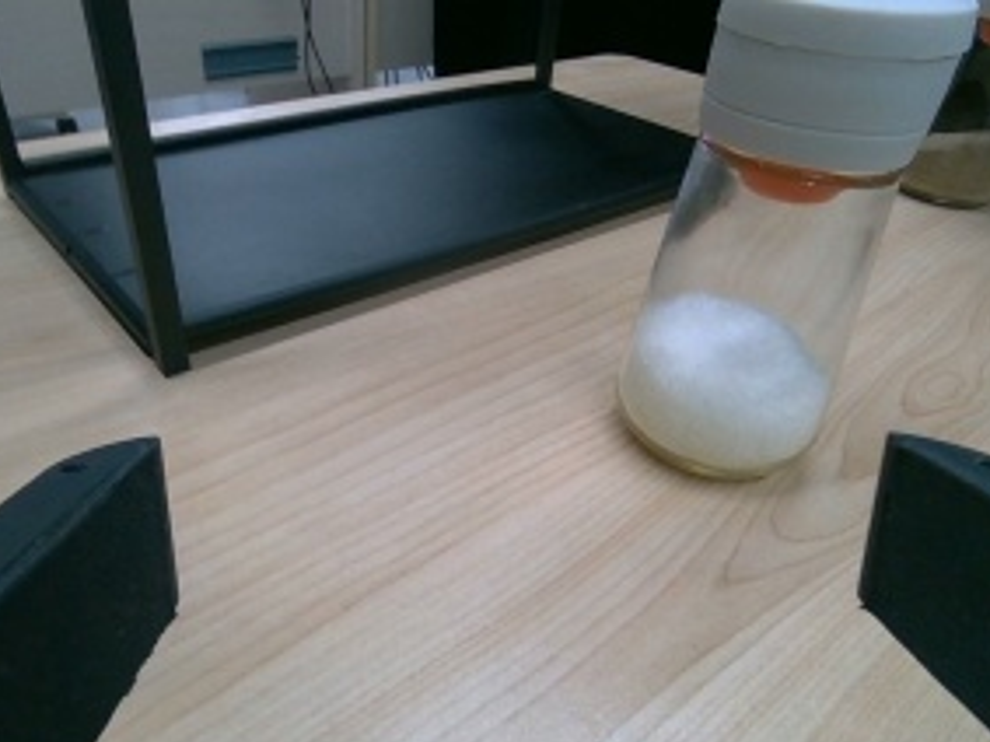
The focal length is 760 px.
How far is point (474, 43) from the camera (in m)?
1.601
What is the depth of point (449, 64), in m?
1.699
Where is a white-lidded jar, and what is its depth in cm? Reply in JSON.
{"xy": [830, 68], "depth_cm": 16.4}
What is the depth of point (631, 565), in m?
0.211
